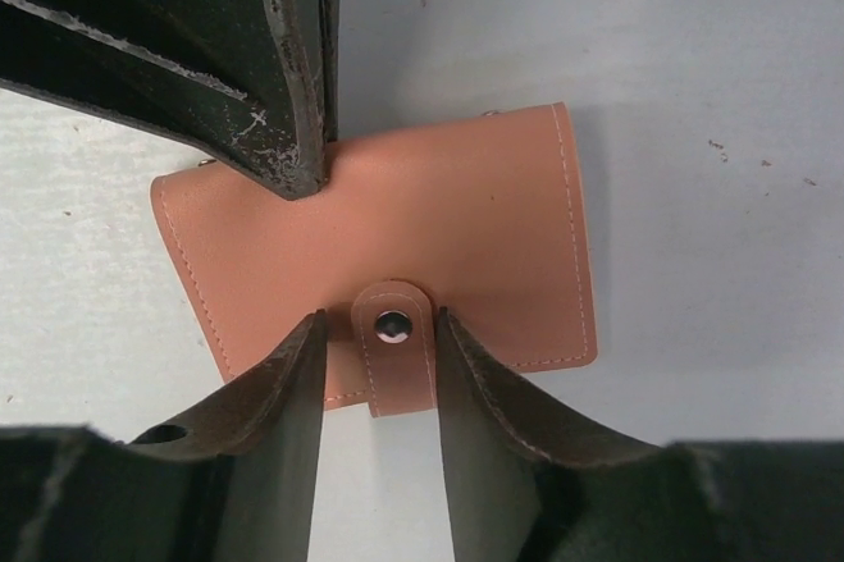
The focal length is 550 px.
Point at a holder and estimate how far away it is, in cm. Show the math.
Pixel: (415, 223)
Edges: (194, 308), (585, 239)
Apparent size = √((585 − 194)² + (308 − 239)²) = 397 px
True size ≈ 10.3 cm
Distance = focal length × true size / apparent size = 550 × 10.3 / 397 = 14.3 cm
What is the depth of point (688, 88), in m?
0.149
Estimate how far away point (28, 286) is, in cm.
16.1
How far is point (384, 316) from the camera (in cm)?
14.4
